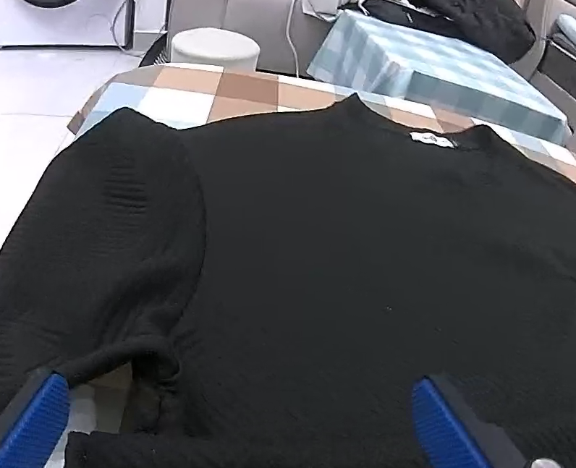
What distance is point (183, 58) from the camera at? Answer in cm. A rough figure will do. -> About 145 centimetres from the camera.
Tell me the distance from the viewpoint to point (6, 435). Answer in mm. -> Roughly 73 millimetres.
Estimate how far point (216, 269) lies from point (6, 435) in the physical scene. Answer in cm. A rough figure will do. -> Close to 22 centimetres.
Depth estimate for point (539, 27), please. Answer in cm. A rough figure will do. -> Depth: 241 centimetres.
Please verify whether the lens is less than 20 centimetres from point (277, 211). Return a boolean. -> False
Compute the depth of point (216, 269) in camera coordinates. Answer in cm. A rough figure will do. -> Roughly 30 centimetres.
